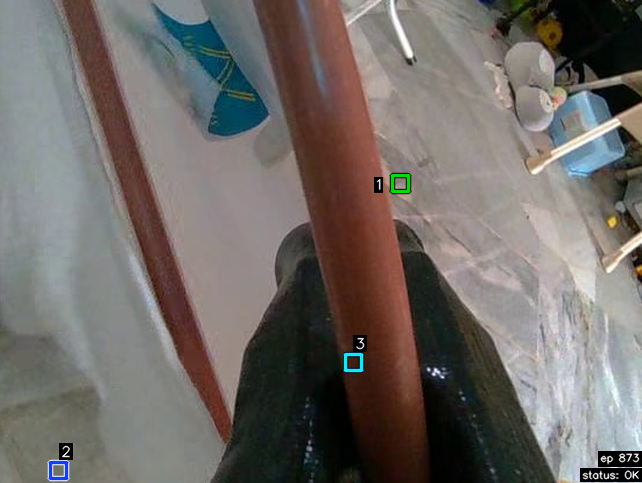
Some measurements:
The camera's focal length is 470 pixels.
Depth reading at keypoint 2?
Keypoint 2 sits about 67 cm away.
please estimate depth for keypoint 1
It's roughly 122 cm from the lens.
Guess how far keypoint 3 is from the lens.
About 6 cm.
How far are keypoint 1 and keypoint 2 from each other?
Straight line: 92 cm.
